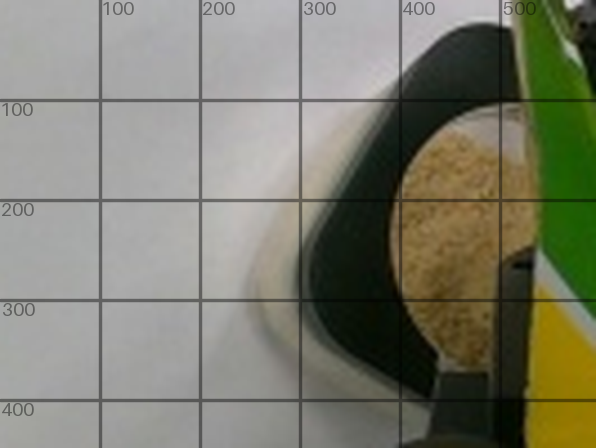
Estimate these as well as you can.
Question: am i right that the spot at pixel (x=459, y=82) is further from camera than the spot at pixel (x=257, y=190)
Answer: no

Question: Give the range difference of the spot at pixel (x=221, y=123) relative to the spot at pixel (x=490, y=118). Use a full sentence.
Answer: The extra depth of the spot at pixel (x=221, y=123) over the spot at pixel (x=490, y=118) is 6.6 cm.

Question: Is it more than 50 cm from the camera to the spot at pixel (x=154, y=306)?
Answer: no

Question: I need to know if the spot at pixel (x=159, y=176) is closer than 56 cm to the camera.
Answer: yes

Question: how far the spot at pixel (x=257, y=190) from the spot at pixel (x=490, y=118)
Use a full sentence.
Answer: distance from the spot at pixel (x=257, y=190) to the spot at pixel (x=490, y=118) is roughly 8.3 cm

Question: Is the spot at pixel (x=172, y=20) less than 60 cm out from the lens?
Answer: yes

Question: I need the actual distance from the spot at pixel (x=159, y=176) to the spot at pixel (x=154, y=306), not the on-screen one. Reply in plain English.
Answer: Straight-line distance, the spot at pixel (x=159, y=176) to the spot at pixel (x=154, y=306): 3.3 cm.

